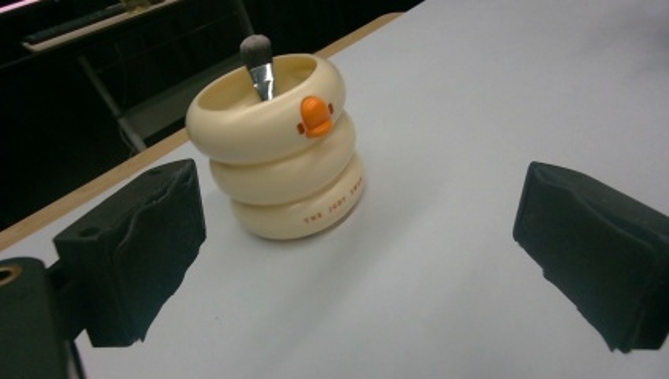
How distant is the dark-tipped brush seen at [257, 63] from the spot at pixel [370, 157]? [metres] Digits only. 0.119
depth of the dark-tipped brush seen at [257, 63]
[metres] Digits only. 0.237
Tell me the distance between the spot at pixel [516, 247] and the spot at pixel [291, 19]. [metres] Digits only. 2.643
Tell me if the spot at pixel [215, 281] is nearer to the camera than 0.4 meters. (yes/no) Yes.
